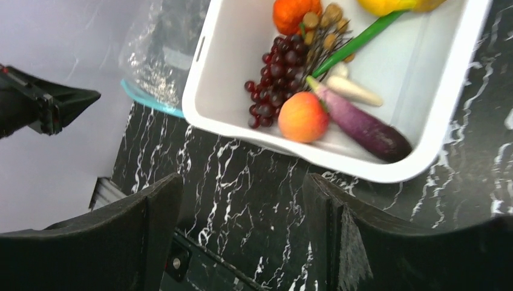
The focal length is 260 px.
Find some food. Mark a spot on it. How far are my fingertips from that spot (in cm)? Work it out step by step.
Where the fingertips would meet: at (242, 178), depth: about 14.9 cm
Food: at (303, 119), depth: about 35.2 cm
Forward = object depth - fingertip depth = 35.2 - 14.9 = 20.3 cm
Right of the fingertips: about 7.1 cm
Down from the fingertips: about -5.5 cm
Distance = sqrt(forward^2 + right^2 + down^2) = sqrt(20.3^2 + 7.1^2 + (-5.5)^2) = 22.2 cm
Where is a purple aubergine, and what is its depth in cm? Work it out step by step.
Pixel: (378, 137)
Opposite edges: (347, 134), (361, 110)
Apparent size = sqrt((361 - 347)^2 + (134 - 110)^2) = 28 px
Actual size: about 3.6 cm
Distance from the camera = focal length * actual size / apparent size = 260 * 3.6 / 28 = 33.4 cm
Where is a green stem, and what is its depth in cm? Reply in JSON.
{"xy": [385, 20], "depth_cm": 36.6}
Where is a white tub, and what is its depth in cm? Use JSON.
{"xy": [410, 65], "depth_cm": 35.5}
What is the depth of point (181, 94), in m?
0.60
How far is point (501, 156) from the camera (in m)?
0.29
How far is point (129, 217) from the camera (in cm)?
8.5
